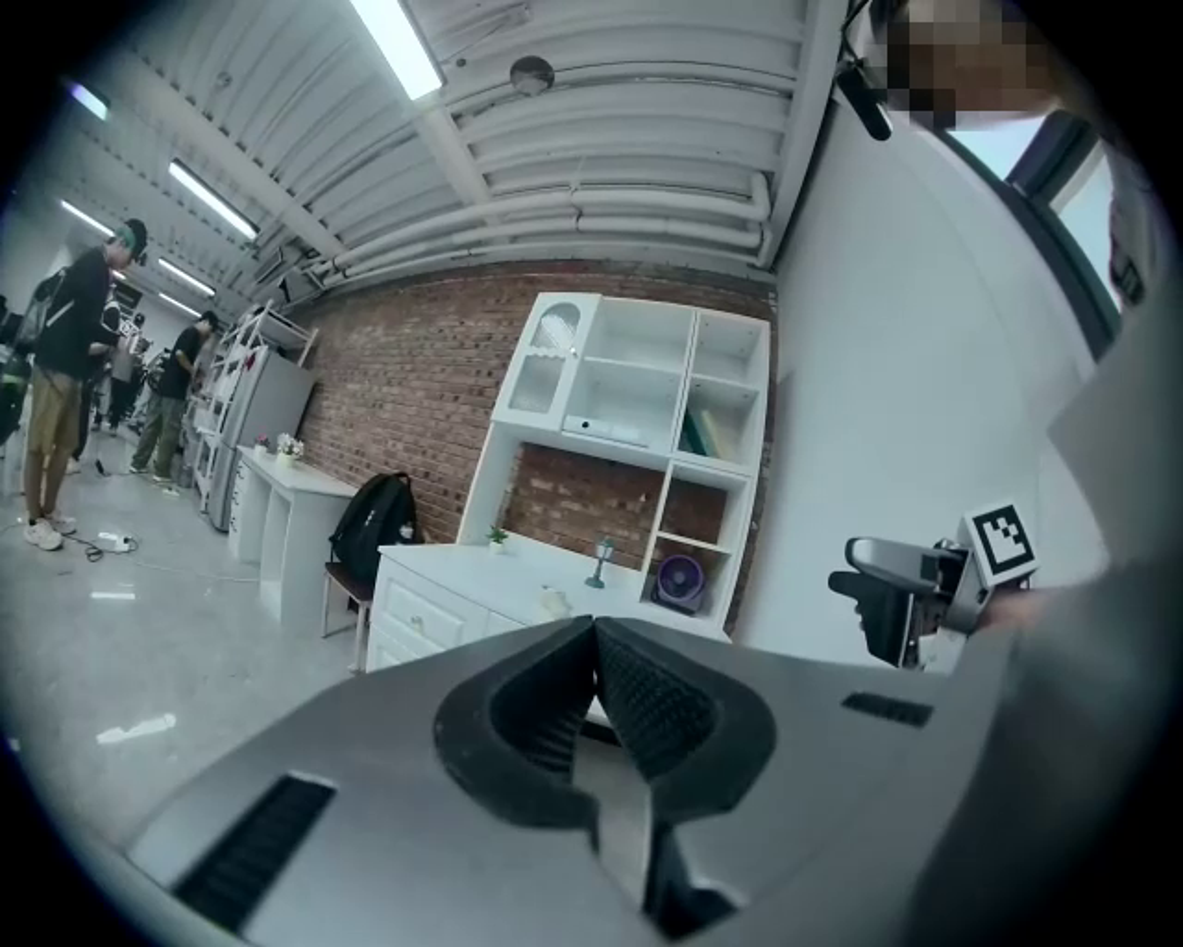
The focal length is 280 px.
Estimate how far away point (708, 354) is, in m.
1.196
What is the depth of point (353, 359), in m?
1.864
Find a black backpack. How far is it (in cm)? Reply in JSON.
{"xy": [376, 518], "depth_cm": 110.6}
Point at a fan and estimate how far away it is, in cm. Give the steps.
Location: (679, 587)
Opposite edges: (656, 574), (703, 591)
Span in pixels = √((703 - 656)² + (591 - 574)²) = 50 px
True span ≈ 16.4 cm
Distance from the camera = focal length × true span / span in pixels = 280 × 16.4 / 50 = 91.8 cm
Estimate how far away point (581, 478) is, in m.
1.307
